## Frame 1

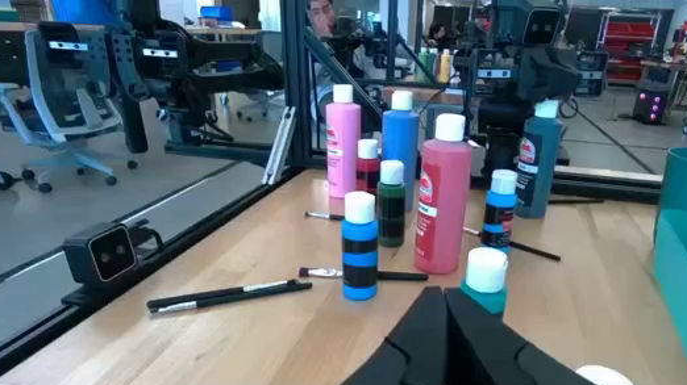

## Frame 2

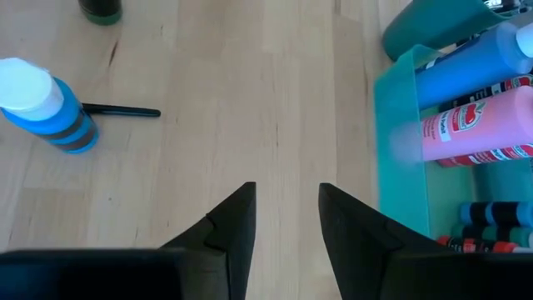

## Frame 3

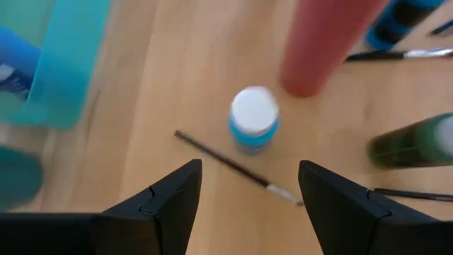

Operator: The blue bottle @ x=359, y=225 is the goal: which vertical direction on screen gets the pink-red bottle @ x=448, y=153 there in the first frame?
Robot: down
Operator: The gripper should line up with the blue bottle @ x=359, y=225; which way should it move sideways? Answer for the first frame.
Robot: left
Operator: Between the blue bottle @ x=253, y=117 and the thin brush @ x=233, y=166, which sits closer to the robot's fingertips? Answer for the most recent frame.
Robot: blue bottle
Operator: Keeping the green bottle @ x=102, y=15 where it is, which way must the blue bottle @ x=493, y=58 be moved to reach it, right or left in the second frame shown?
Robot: left
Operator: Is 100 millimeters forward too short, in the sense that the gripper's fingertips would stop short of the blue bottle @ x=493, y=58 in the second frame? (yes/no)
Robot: yes
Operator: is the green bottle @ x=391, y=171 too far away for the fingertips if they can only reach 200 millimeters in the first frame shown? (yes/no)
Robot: yes
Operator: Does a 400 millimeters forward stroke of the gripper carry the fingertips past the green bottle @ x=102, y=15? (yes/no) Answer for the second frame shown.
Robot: yes
